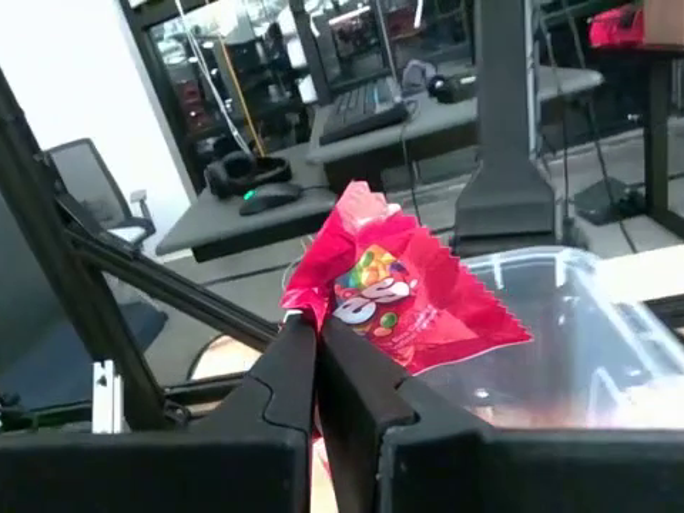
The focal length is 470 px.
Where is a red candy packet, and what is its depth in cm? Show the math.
Pixel: (378, 277)
Edge pixels: (315, 239), (486, 350)
Size in pixels = √((486 - 315)² + (350 - 239)²) = 204 px
True size ≈ 5.2 cm
Depth = focal length × true size / size in pixels = 470 × 5.2 / 204 = 12.0 cm
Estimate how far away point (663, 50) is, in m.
1.70
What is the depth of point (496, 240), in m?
0.32
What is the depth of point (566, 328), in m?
0.28
